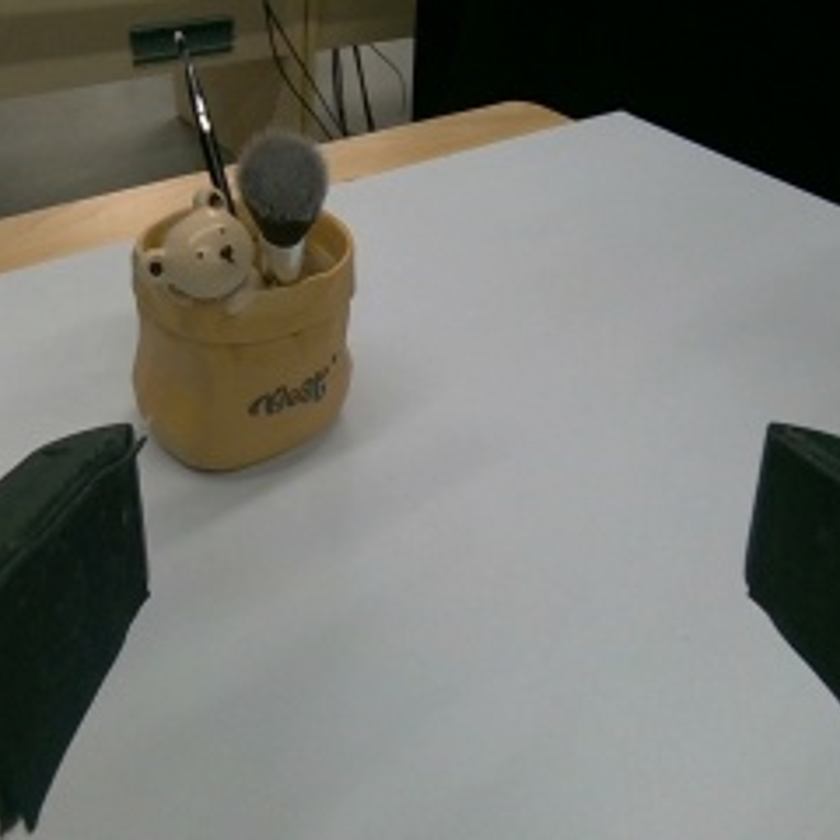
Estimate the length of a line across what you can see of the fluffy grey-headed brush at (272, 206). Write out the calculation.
True size ≈ 1.9 cm
Endpoints: (246, 206), (320, 206)
Apparent size = 320 - 246 = 74 px
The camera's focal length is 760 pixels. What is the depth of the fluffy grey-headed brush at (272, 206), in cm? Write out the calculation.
Depth = focal length × true size / apparent size = 760 × 1.9 / 74 = 19.5 cm
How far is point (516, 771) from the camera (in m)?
0.213
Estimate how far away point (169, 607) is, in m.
0.244
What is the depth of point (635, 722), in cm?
22.7
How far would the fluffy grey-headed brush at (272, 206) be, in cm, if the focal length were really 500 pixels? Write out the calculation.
Depth = focal length × true size / apparent size = 500 × 1.9 / 74 = 12.8 cm
